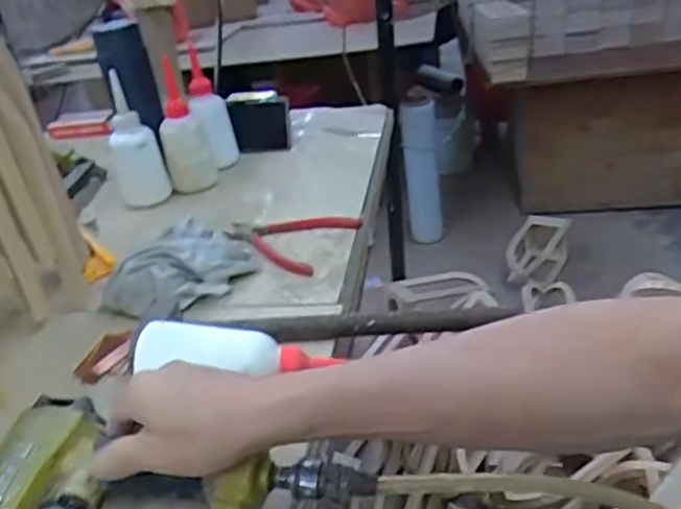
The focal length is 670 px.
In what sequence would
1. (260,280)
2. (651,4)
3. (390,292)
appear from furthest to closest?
(651,4) → (390,292) → (260,280)

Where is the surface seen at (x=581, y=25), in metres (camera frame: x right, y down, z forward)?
(0.697, -0.664, 1.944)

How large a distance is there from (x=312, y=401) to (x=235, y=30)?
2123 millimetres

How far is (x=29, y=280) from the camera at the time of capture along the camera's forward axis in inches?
24.27

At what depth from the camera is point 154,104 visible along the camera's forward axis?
921 mm

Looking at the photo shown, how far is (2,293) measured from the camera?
0.601 m

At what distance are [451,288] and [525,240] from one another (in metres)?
0.474

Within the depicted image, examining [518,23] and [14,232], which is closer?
[14,232]

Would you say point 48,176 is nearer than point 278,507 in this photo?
No

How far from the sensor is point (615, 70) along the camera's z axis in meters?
1.871

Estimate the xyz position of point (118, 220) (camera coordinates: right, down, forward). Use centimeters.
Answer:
(-28.4, -4.3, 85.9)

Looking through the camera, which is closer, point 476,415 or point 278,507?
point 476,415

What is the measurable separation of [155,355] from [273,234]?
0.280 m

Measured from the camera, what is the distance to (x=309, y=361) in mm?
499

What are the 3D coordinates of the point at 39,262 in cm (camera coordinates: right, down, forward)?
(-27.8, 0.7, 62.0)

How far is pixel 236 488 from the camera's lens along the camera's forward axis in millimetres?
389

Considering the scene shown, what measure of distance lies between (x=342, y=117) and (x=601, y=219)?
1.215m

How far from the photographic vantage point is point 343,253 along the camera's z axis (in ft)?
2.270

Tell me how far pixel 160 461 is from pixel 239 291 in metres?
0.289

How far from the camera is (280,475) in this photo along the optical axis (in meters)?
0.400

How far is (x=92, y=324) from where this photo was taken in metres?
0.667

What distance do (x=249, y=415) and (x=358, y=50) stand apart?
1.459 meters

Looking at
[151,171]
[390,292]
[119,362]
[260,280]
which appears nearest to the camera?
[119,362]
